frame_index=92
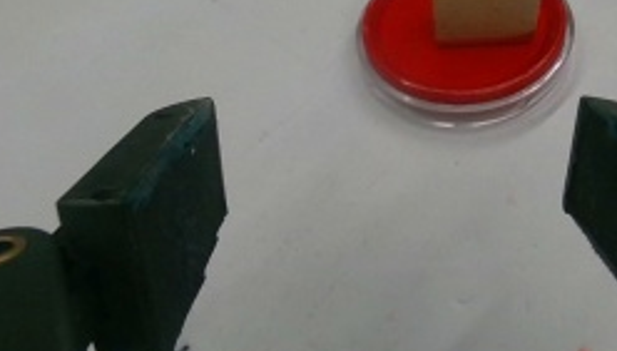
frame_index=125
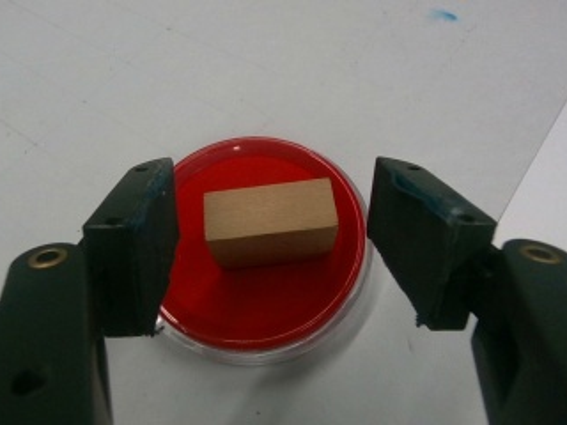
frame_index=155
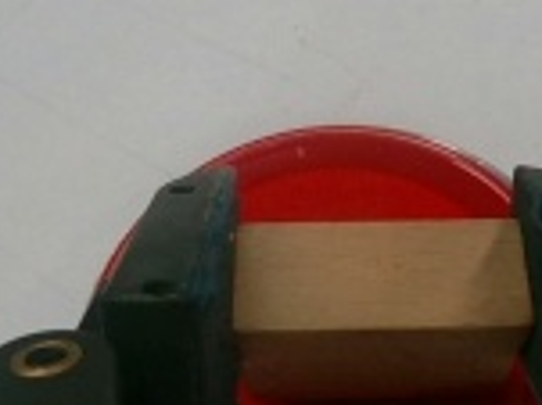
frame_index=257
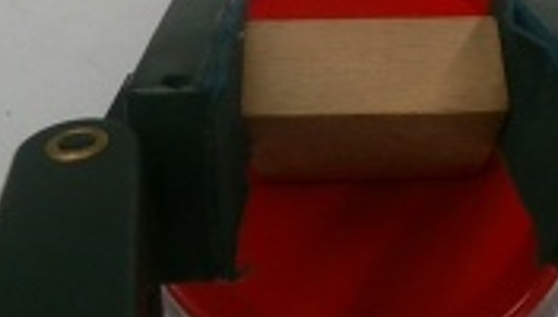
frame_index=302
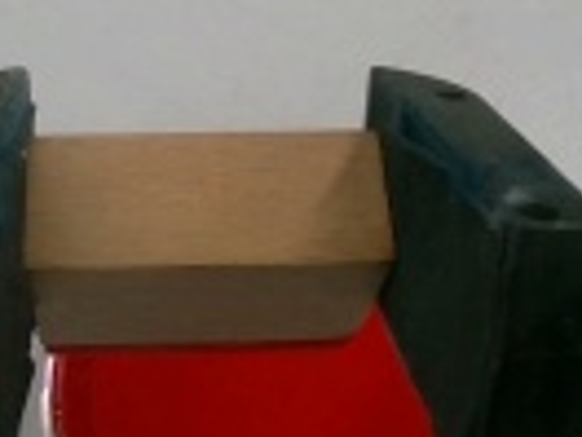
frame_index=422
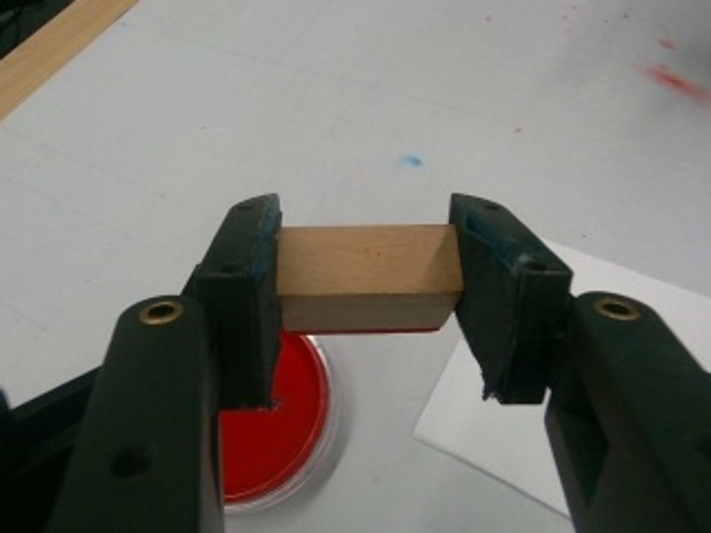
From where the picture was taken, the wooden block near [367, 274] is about 0.083 metres away.
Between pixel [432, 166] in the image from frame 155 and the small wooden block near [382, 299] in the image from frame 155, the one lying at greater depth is pixel [432, 166] in the image from frame 155.
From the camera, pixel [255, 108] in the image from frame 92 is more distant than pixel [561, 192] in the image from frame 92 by 0.050 metres.
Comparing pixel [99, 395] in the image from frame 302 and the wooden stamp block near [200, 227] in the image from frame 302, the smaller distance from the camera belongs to the wooden stamp block near [200, 227] in the image from frame 302.
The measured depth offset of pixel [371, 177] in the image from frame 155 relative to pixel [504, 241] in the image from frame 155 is 0.045 metres.
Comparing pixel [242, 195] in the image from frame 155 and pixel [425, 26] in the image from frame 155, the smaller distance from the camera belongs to pixel [242, 195] in the image from frame 155.
